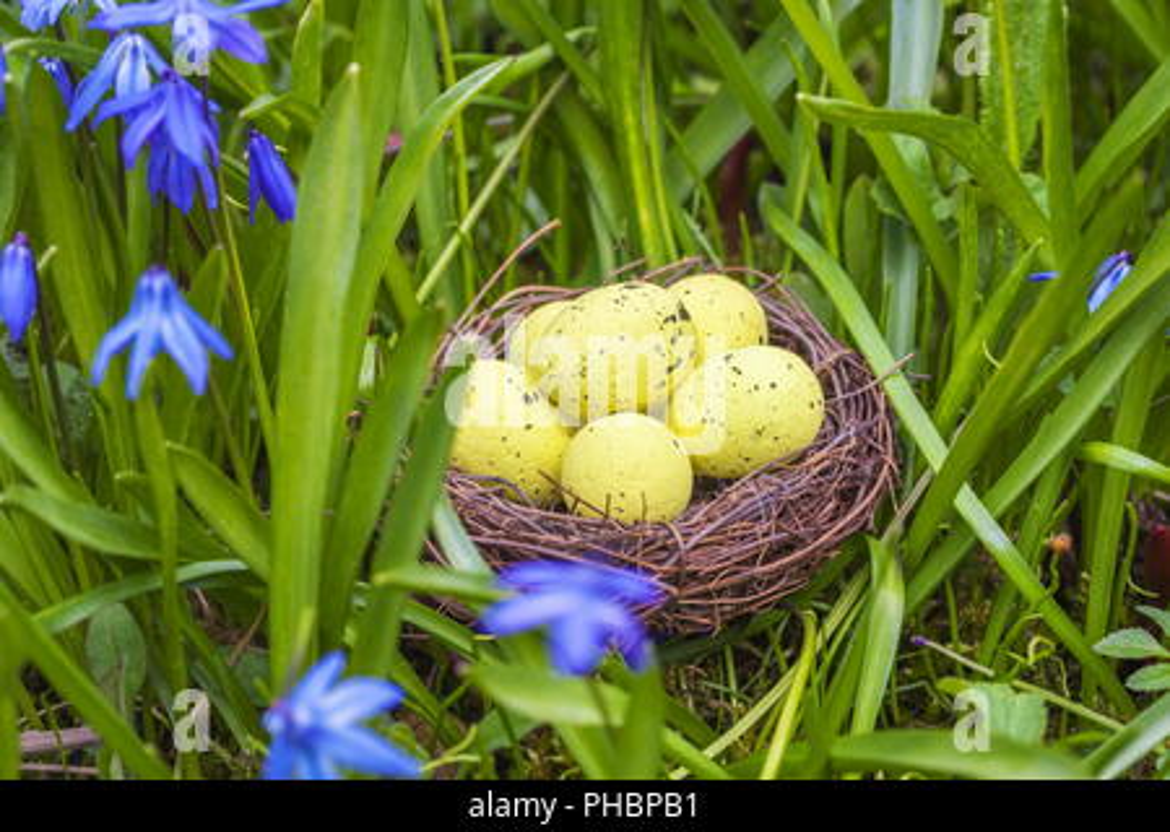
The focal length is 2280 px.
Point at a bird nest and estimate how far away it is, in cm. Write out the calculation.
Location: (718, 518)
Edges: (458, 513), (895, 471)
Size in the image = sqrt((895 - 458)^2 + (513 - 471)^2) = 439 px
Physical size ≈ 8.1 cm
Distance = focal length * physical size / size in the image = 2280 * 8.1 / 439 = 42.1 cm
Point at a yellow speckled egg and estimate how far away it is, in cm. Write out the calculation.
Location: (614, 352)
Edges: (539, 383), (690, 321)
Size in the image = sqrt((690 - 539)^2 + (383 - 321)^2) = 163 px
Physical size ≈ 3.2 cm
Distance = focal length * physical size / size in the image = 2280 * 3.2 / 163 = 44.8 cm
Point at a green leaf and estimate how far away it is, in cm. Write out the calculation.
Location: (313, 370)
Edges: (282, 687), (349, 68)
Size in the image = sqrt((349 - 282)^2 + (687 - 68)^2) = 623 px
Physical size ≈ 10.1 cm
Distance = focal length * physical size / size in the image = 2280 * 10.1 / 623 = 37.0 cm
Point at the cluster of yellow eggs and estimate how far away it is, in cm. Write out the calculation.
Location: (635, 399)
Edges: (458, 427), (812, 373)
Size in the image = sqrt((812 - 458)^2 + (427 - 373)^2) = 358 px
Physical size ≈ 6.9 cm
Distance = focal length * physical size / size in the image = 2280 * 6.9 / 358 = 43.9 cm
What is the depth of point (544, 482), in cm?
44.0
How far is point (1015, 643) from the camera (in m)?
0.452
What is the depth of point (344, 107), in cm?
37.2
